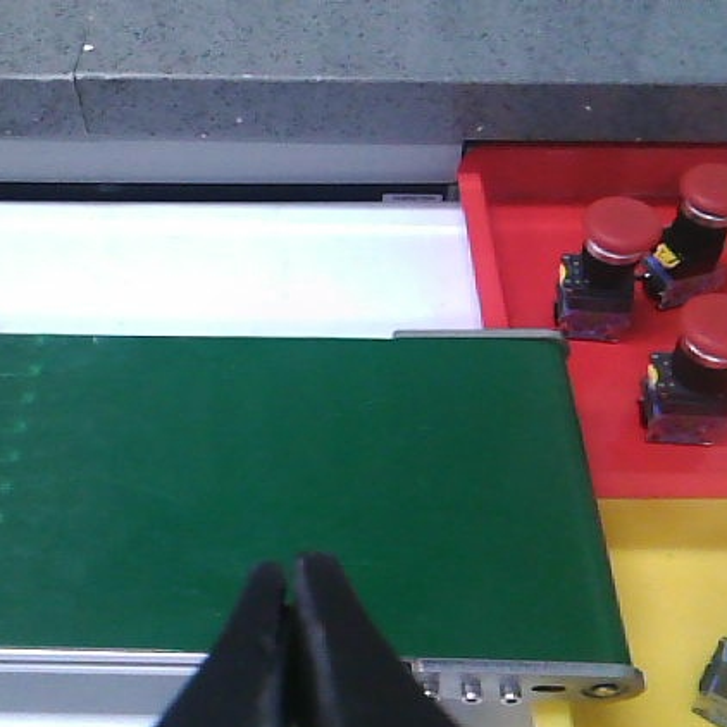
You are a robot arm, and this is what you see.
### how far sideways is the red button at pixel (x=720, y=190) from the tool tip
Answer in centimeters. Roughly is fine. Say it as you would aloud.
Right: twenty-two centimetres.

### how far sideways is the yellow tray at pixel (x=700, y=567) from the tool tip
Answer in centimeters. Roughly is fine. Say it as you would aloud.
Right: nineteen centimetres.

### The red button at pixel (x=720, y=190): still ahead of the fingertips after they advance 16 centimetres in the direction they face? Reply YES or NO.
YES.

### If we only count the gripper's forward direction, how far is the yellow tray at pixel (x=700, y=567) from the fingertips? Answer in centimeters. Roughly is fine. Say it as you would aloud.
Twenty-four centimetres.

